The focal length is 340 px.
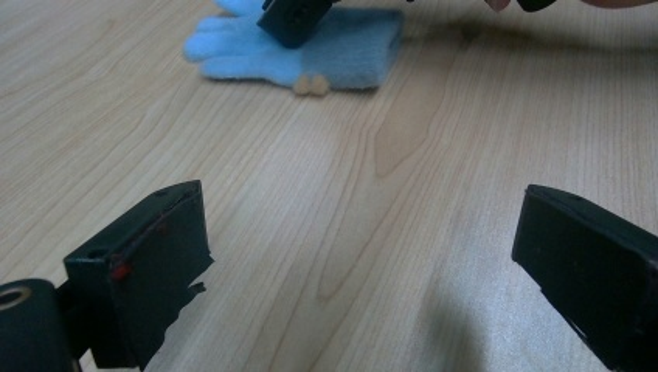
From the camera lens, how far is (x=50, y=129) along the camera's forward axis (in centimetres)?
17.6

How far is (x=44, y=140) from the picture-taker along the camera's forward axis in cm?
17.2

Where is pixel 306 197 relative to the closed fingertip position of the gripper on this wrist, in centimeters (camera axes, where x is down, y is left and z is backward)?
(-0.2, 2.0, -3.0)

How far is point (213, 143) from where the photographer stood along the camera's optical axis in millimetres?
164

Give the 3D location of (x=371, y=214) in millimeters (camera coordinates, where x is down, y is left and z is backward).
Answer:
(12, -18, -137)

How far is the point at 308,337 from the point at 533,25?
223 millimetres

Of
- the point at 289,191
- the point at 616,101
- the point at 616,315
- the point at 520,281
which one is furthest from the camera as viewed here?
the point at 616,101

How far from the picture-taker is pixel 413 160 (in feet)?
0.497

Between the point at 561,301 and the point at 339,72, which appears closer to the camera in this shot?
the point at 561,301

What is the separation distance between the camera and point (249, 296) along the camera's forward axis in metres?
0.120

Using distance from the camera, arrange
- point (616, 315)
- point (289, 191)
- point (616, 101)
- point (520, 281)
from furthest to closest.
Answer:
point (616, 101) > point (289, 191) > point (520, 281) > point (616, 315)

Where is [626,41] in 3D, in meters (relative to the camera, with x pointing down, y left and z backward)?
(-0.084, -0.173, -0.193)

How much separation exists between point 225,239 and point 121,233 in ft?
0.225

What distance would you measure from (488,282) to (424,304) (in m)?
0.025

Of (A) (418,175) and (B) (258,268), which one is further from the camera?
(A) (418,175)

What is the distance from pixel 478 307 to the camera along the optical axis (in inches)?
4.48

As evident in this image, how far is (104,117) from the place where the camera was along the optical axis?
180 millimetres

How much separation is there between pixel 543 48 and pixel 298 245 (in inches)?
7.17

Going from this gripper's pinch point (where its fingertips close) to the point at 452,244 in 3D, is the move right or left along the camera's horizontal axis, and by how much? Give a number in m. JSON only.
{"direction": "right", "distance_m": 0.037}

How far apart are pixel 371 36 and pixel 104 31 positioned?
0.186 m

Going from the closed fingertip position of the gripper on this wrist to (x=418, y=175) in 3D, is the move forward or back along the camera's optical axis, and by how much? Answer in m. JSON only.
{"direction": "forward", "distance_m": 0.034}

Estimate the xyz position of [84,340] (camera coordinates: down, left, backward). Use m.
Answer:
(0.029, 0.045, -0.062)

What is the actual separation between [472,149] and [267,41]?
0.125 m

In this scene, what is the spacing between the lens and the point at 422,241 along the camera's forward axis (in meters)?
0.129

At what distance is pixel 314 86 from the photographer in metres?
0.177

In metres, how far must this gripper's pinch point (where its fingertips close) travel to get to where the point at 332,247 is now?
0.025

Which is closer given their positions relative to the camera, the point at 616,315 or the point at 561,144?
the point at 616,315
